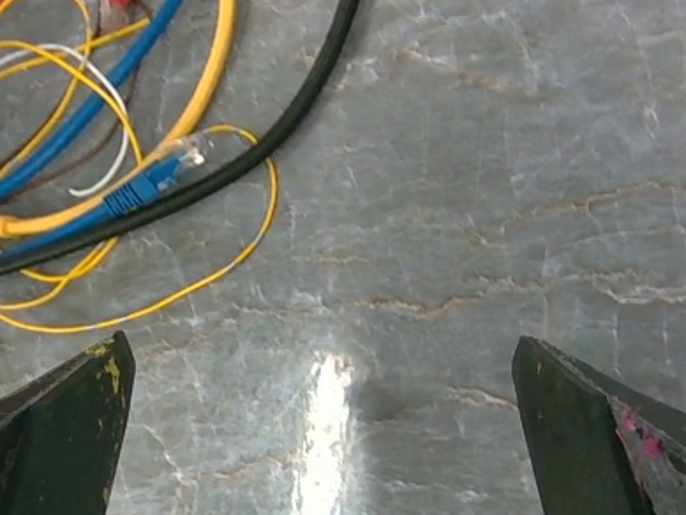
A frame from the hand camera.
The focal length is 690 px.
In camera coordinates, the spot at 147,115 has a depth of 27 cm.
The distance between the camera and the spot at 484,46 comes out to 23 cm.
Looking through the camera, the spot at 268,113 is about 25 cm away.
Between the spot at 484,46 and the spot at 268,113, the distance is 8 cm.
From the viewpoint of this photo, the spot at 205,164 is 25 cm away.
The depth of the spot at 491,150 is 22 cm.
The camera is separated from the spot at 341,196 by 24 cm.
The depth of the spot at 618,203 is 21 cm.
